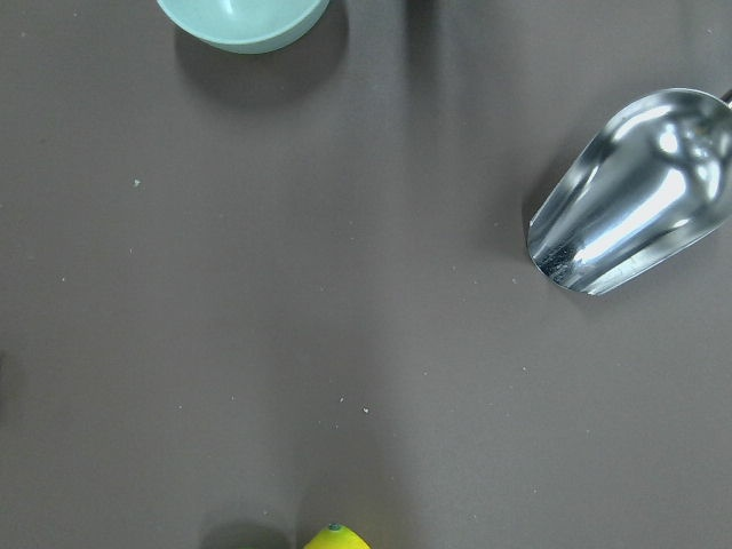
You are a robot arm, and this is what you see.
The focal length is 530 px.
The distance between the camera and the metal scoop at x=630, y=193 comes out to 14.0 in.
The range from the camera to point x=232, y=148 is 16.1 in.
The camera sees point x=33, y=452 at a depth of 16.3 in.
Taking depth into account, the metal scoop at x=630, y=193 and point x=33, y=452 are 19.0 in apart.
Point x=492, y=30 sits 15.5 in from the camera.
